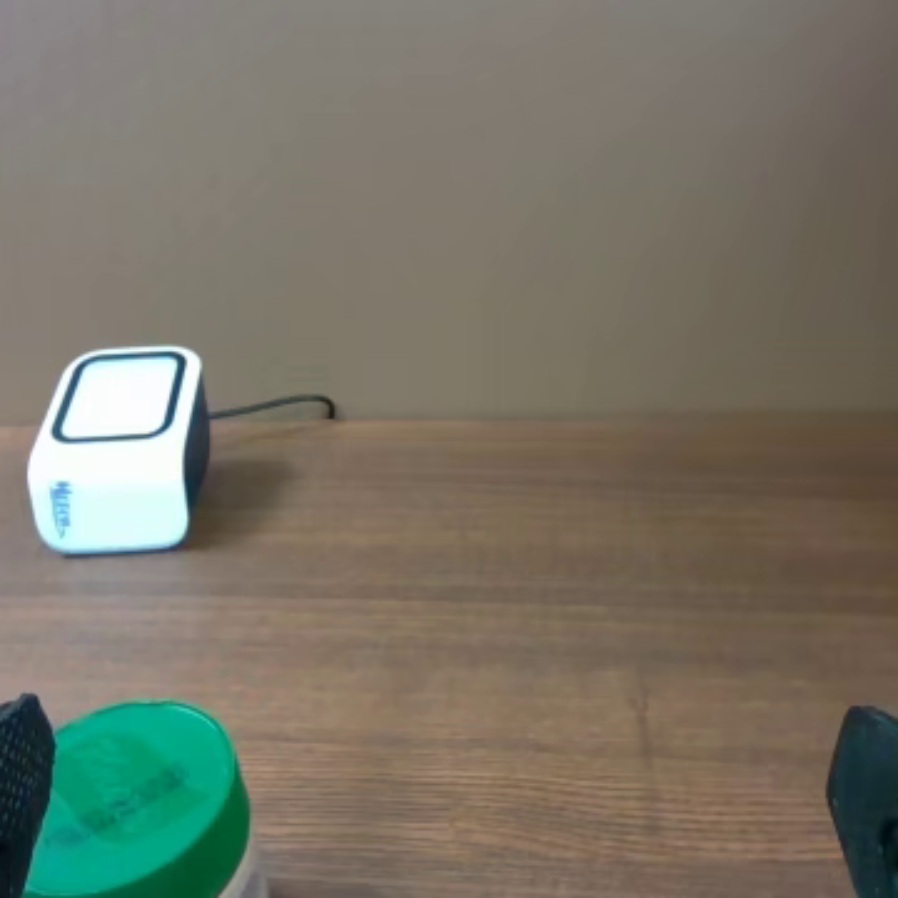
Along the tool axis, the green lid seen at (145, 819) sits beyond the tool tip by 7.4cm.
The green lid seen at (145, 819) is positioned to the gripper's left.
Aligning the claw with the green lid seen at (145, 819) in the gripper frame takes 7.5cm left and 10.0cm down.
